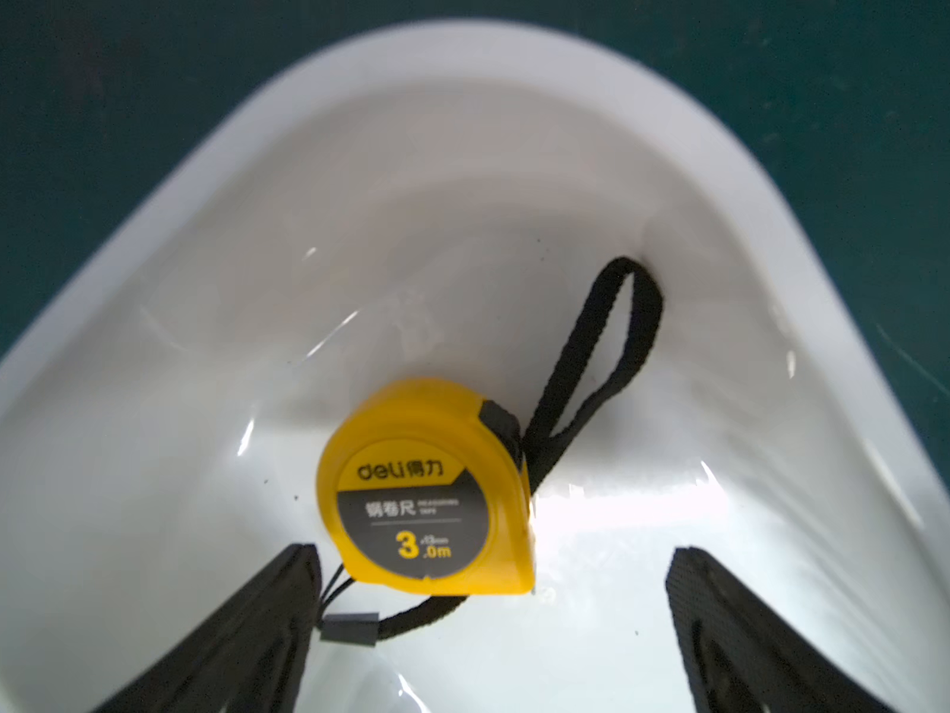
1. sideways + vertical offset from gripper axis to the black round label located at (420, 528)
0.019 m to the left, then 0.003 m up
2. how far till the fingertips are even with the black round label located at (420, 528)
0.009 m
